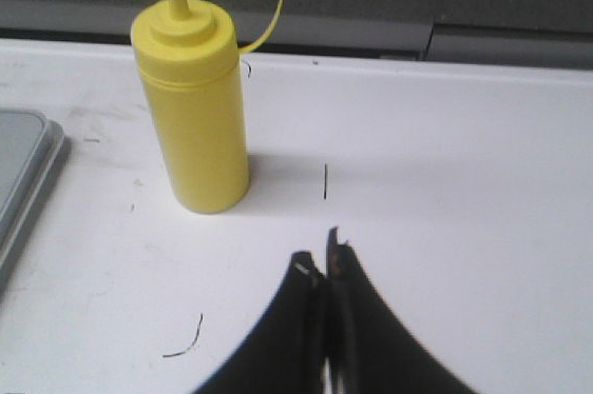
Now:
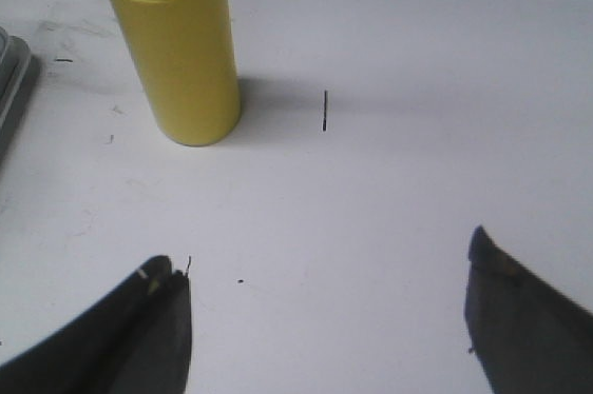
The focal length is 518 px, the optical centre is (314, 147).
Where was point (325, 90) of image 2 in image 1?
[325, 163]
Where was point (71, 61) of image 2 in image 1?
[98, 141]
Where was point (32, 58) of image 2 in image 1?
[64, 139]
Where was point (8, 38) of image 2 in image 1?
[47, 122]
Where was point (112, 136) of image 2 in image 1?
[133, 206]
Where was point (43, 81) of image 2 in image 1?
[73, 159]
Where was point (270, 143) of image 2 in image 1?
[275, 212]
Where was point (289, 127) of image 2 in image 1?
[292, 198]
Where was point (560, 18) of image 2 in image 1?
[533, 102]
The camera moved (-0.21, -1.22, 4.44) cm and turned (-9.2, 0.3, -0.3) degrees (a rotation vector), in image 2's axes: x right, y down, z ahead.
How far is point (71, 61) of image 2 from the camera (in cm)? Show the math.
Match in image 1: (98, 141)
Lens distortion: small
With the camera's turn undone = (98, 141) rotated by (9.2, -0.3, 0.3) degrees = (92, 56)
Shift in x = 92 − 71 = 21 px
Pixels from centre = 92 − 314 = -222 px
Depth = (focal length × move right − pixels from centre × move ahead) / shift = (518 × (-0.21) − (-222) × 4.44) / 21 = (-108.78 − (-985.68)) / 21 = 876.9 / 21 = 41.8 cm
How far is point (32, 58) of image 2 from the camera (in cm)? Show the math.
Match in image 1: (64, 139)
Lens distortion: small
With the camera's turn undone = (64, 139) rotated by (9.2, -0.3, 0.3) degrees = (57, 53)
Shift in x = 57 − 32 = 25 px
Pixels from centre = 57 − 314 = -257 px
Depth = (focal length × move right − pixels from centre × move ahead) / shift = (518 × (-0.21) − (-257) × 4.44) / 25 = (-108.78 − (-1141.08)) / 25 = 1032.3 / 25 = 41.3 cm
